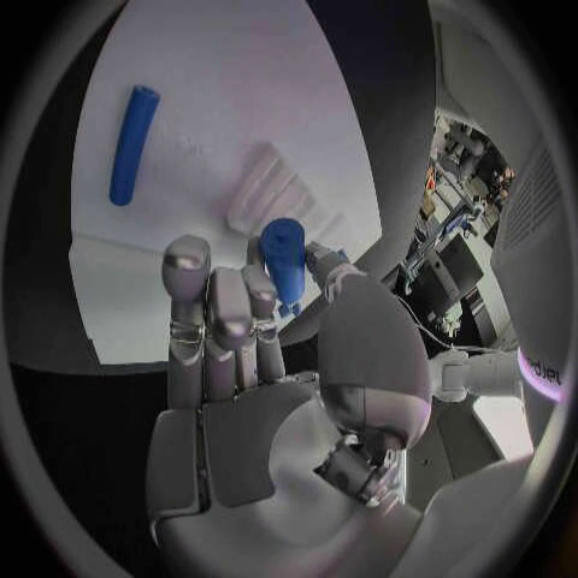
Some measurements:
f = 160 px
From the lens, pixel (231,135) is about 8.0 cm away.
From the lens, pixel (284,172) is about 11.5 cm away.
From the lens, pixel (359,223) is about 22.0 cm away.
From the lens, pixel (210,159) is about 8.4 cm away.
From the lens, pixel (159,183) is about 7.6 cm away.
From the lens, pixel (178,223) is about 10.2 cm away.
